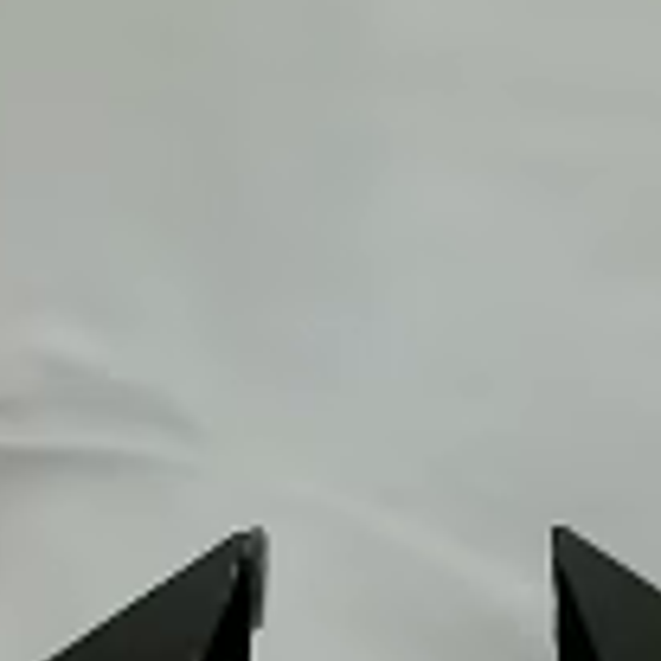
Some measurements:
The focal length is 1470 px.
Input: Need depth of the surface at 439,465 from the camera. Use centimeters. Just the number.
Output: 34.3
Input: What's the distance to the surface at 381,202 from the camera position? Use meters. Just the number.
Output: 0.333
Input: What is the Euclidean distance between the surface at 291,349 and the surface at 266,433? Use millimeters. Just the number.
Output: 23
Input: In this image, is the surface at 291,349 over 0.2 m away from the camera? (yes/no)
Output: Yes
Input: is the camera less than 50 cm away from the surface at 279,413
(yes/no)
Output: Yes
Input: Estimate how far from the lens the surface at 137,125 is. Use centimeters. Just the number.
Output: 34.8
